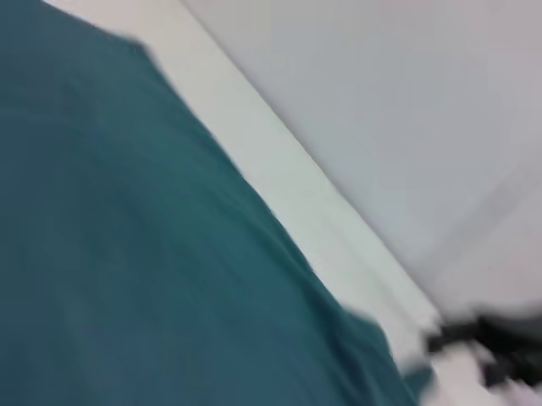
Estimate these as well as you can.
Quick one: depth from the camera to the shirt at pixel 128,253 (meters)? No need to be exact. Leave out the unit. 0.38
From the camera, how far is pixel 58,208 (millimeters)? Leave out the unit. 363
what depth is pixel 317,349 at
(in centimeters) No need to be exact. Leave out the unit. 47
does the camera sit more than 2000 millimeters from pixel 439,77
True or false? false
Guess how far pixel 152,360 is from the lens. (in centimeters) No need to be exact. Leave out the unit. 32
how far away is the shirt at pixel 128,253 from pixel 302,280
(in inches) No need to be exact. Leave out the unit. 9
